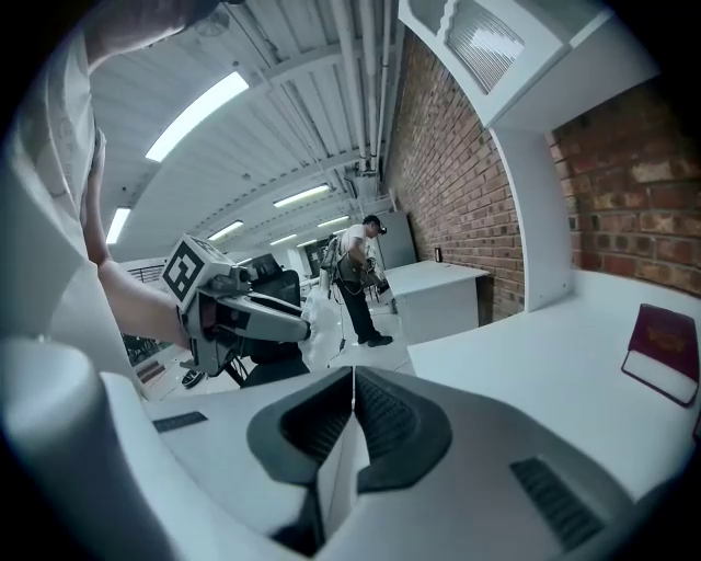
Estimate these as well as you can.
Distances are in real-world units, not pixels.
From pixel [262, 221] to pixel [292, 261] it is 1.4 m.
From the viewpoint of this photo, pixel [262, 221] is 3.7 m away.
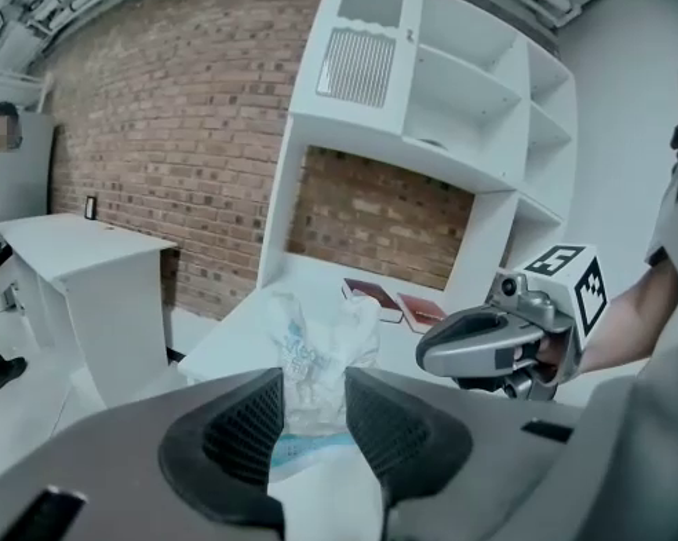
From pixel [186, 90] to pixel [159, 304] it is 1.1 m.
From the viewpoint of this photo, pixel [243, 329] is 0.4 m away.
